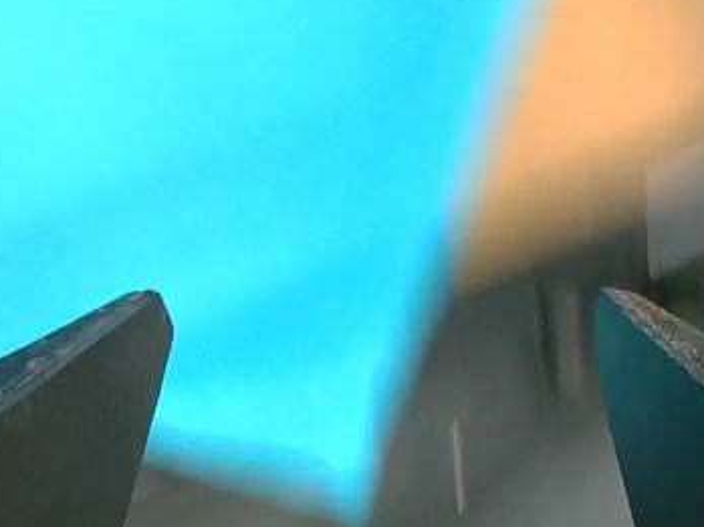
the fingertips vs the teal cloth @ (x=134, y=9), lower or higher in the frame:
lower
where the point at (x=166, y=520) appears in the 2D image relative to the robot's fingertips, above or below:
below
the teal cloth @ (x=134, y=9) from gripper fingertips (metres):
0.218
